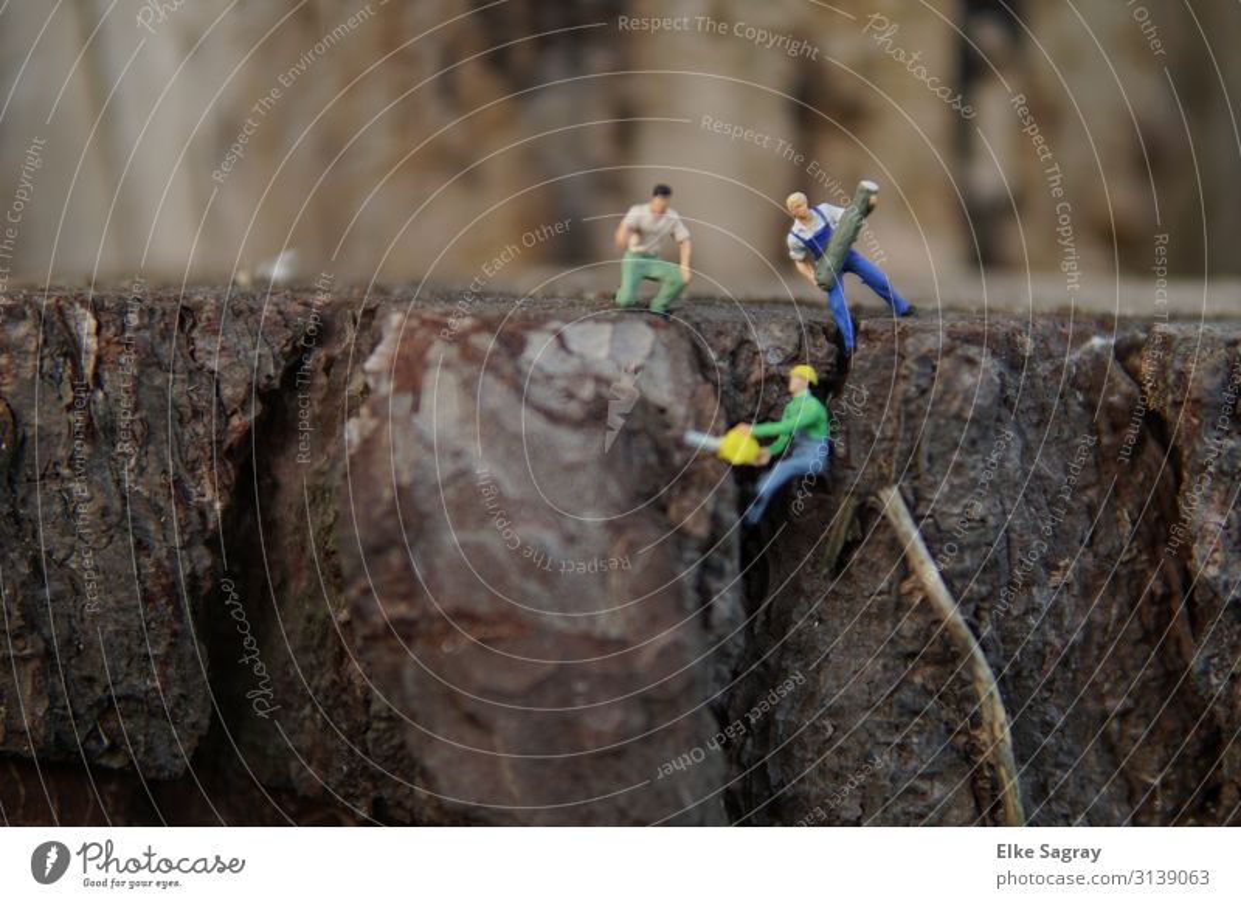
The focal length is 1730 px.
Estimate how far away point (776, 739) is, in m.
0.21
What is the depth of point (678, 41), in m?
0.27
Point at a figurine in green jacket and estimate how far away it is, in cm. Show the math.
Pixel: (791, 441)
Edge pixels: (754, 525), (816, 374)
Apparent span = √((816 - 754)² + (525 - 374)²) = 163 px
True span ≈ 1.9 cm
Distance from the camera = focal length · true span / apparent span = 1730 · 1.9 / 163 = 20.2 cm
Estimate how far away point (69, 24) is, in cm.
27.4
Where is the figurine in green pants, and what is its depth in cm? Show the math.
Pixel: (647, 252)
Edge pixels: (650, 307), (656, 185)
Apparent span = √((656 - 650)² + (307 - 185)²) = 122 px
True span ≈ 1.4 cm
Distance from the camera = focal length · true span / apparent span = 1730 · 1.4 / 122 = 19.9 cm
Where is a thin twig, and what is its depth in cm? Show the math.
Pixel: (965, 647)
Edge pixels: (891, 486), (1024, 821)
Apparent span = √((1024 - 891)² + (821 - 486)²) = 360 px
True span ≈ 4.3 cm
Distance from the camera = focal length · true span / apparent span = 1730 · 4.3 / 360 = 20.7 cm
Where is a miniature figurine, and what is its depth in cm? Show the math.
Pixel: (836, 253)
Edge pixels: (799, 191), (852, 352)
Apparent span = √((852 - 799)² + (352 - 191)²) = 169 px
True span ≈ 2.0 cm
Distance from the camera = focal length · true span / apparent span = 1730 · 2.0 / 169 = 20.5 cm
